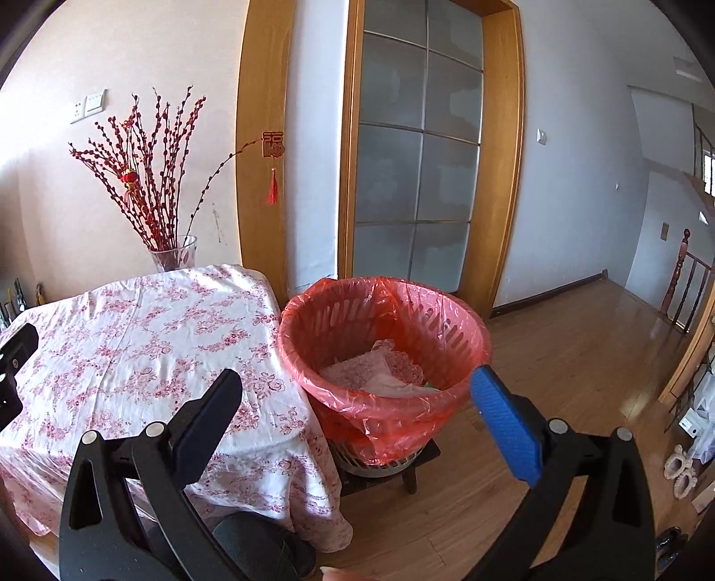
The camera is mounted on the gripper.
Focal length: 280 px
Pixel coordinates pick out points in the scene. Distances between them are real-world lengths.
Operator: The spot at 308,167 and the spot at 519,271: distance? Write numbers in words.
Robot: One hundred forty-seven centimetres
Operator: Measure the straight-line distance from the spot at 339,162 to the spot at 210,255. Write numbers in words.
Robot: Fifty-five centimetres
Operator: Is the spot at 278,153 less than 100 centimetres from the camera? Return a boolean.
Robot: True
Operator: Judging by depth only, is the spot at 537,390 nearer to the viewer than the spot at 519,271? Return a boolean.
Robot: True
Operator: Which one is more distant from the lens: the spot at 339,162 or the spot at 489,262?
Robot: The spot at 489,262
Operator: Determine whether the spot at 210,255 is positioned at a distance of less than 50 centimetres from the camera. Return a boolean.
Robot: False
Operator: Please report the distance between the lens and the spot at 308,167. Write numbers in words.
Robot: Eighty-six centimetres
